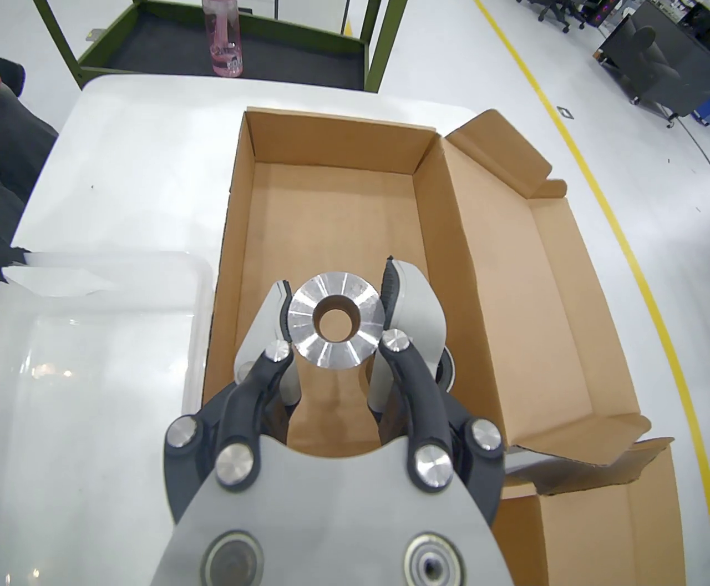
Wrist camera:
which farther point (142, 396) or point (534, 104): point (534, 104)
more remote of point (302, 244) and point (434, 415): point (302, 244)
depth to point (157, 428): 21.6 centimeters
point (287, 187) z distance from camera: 31.5 centimeters
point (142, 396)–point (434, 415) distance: 25.9 centimeters
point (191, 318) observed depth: 25.1 centimeters
